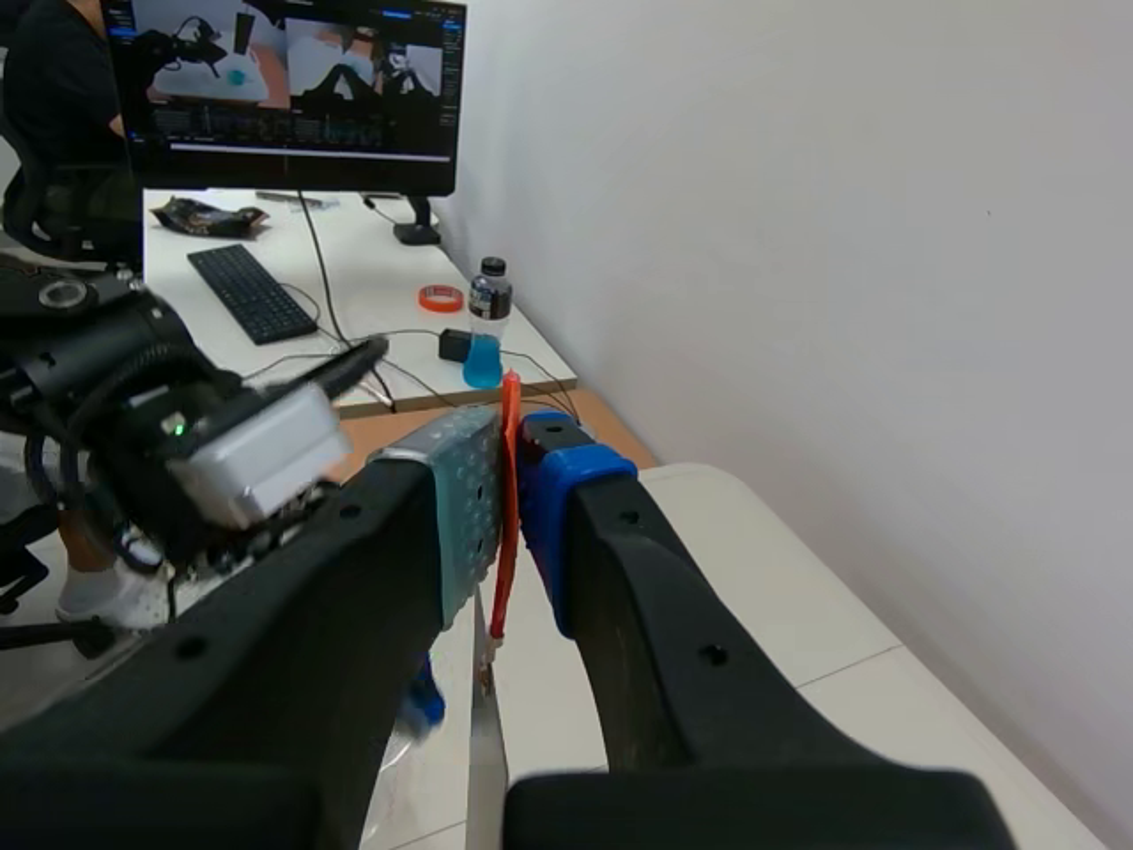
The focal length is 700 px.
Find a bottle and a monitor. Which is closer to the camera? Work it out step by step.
Bottle: pixel (489, 300), depth ≈ 110.0 cm
Monitor: pixel (328, 96), depth ≈ 129.1 cm
Compare the depths: 110.0 < 129.1
Answer: bottle
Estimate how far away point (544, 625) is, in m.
0.55
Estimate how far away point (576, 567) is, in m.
0.10
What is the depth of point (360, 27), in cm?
124.8
